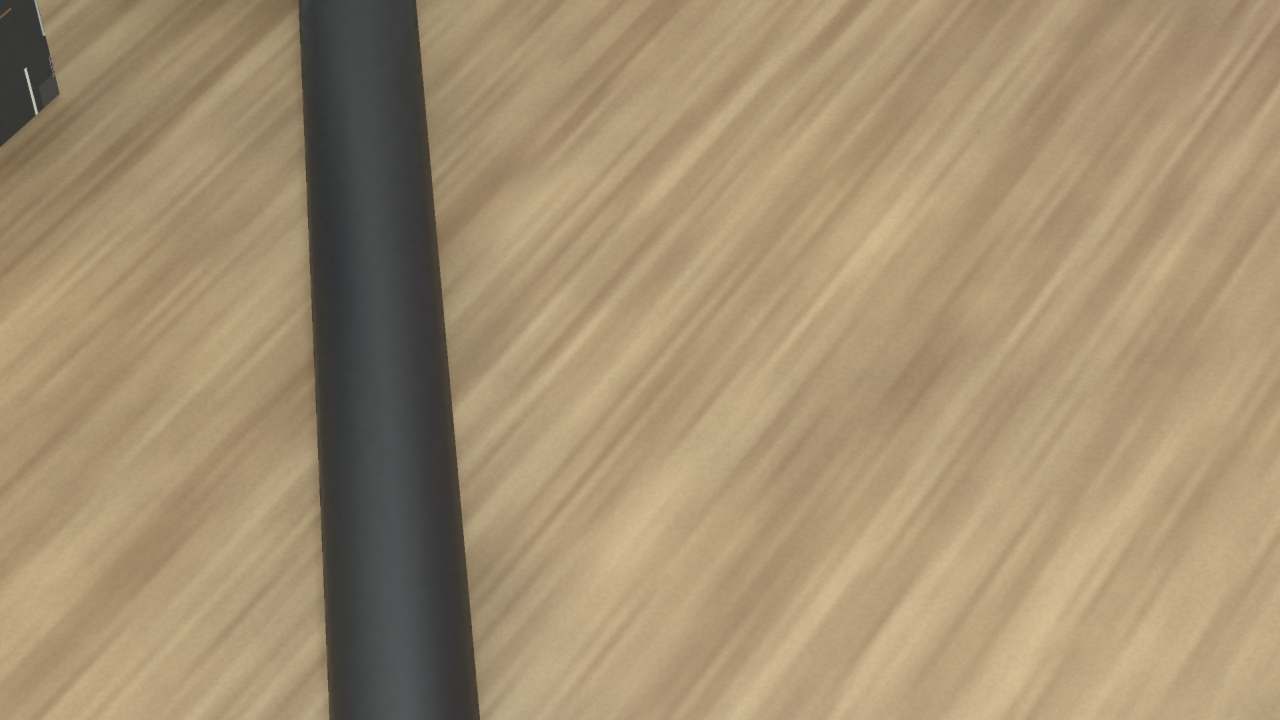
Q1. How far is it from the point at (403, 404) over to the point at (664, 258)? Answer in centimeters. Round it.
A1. approx. 8 centimetres

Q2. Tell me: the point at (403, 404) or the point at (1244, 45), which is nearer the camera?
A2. the point at (403, 404)

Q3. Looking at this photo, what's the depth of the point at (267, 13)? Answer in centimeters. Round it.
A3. approx. 61 centimetres

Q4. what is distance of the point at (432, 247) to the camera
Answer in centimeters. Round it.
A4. approx. 53 centimetres

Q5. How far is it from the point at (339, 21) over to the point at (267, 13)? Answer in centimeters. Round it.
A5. approx. 5 centimetres

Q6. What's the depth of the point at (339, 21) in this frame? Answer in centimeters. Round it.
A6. approx. 57 centimetres

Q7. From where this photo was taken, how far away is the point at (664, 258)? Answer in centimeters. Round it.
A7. approx. 55 centimetres

